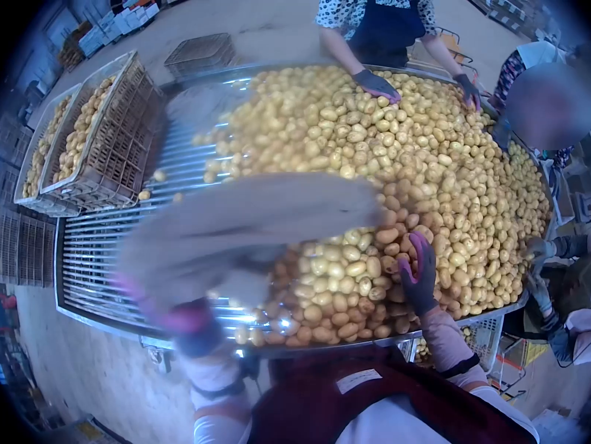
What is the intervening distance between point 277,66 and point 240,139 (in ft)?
1.159

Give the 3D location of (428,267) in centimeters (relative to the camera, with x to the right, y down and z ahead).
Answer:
(26.9, 9.2, 39.6)

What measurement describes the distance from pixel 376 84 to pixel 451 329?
0.727 metres

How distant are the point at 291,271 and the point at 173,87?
0.831 m

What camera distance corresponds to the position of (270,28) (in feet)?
5.400

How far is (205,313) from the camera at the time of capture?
0.220 meters

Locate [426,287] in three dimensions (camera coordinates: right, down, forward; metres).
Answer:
(0.264, 0.133, 0.390)

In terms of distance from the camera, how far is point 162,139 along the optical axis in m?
0.680

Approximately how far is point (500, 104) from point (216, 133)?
1.214m

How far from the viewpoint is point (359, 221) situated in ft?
1.302

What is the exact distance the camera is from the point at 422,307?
15.31 inches

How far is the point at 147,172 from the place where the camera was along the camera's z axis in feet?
2.249

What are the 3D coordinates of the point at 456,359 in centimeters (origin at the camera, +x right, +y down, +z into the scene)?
(29.7, 25.8, 28.6)

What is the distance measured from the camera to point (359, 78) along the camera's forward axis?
636 mm

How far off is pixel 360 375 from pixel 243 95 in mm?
815

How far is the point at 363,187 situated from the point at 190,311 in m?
0.335

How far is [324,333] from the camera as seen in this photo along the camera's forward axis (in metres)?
0.496

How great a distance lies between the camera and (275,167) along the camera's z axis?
24.31 inches
